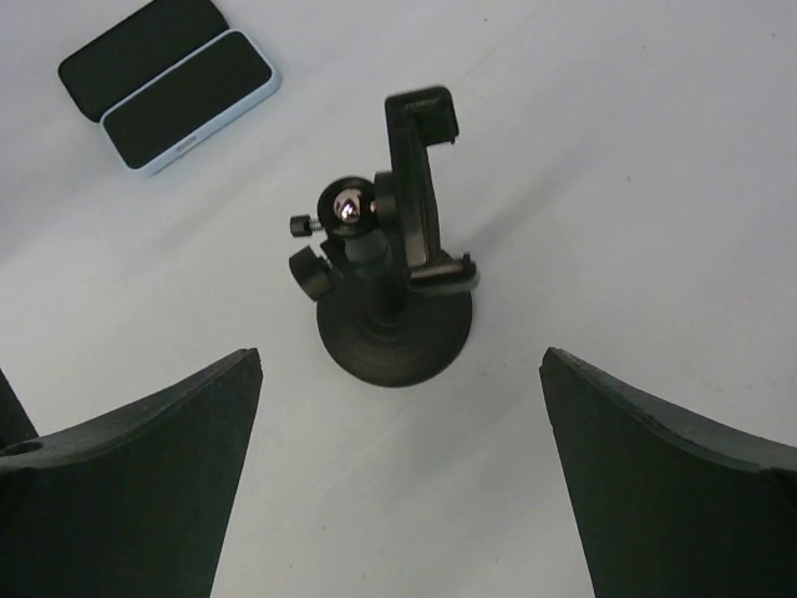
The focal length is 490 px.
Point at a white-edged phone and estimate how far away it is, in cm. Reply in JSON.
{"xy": [222, 80], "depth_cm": 41.5}
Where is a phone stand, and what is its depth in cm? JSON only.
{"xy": [394, 312], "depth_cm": 34.1}
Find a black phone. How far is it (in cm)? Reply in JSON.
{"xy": [117, 62], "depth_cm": 43.1}
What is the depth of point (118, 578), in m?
0.079
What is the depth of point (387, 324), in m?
0.342
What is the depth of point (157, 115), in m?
0.413
